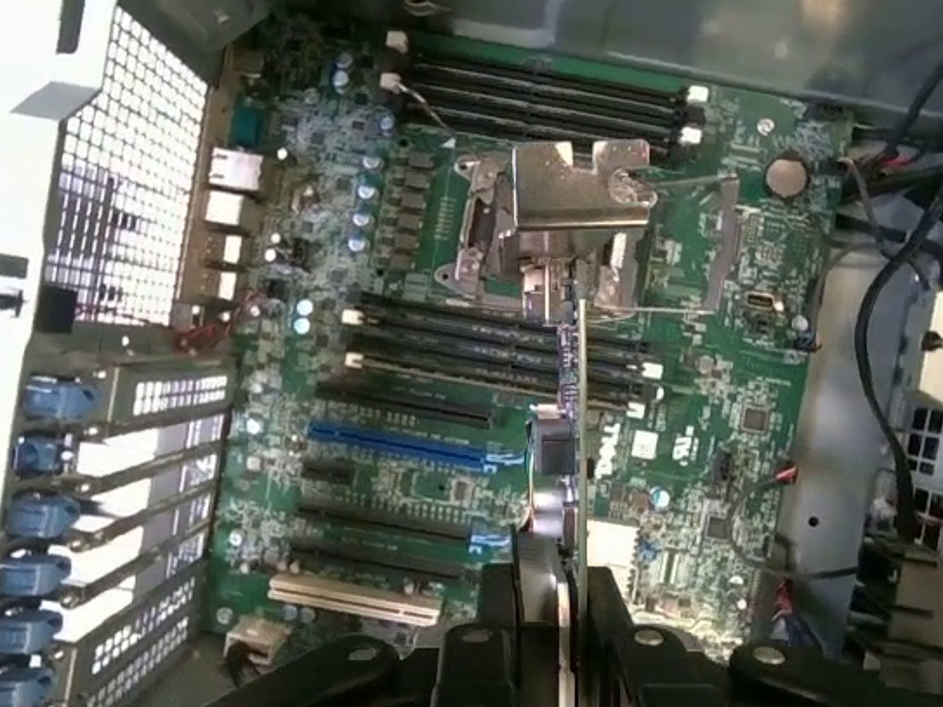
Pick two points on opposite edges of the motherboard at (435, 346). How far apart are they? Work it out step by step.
True size ≈ 28.7 cm
Opposite edges: (235, 321), (800, 394)
Size in the image = √((800 - 235)² + (394 - 321)²) = 570 px
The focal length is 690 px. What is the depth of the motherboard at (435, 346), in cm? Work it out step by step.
Depth = focal length × true size / size in the image = 690 × 28.7 / 570 = 34.7 cm
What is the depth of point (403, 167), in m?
0.342
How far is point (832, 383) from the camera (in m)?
0.353
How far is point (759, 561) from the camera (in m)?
0.346
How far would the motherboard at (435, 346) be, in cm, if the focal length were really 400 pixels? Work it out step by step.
Depth = focal length × true size / size in the image = 400 × 28.7 / 570 = 20.1 cm
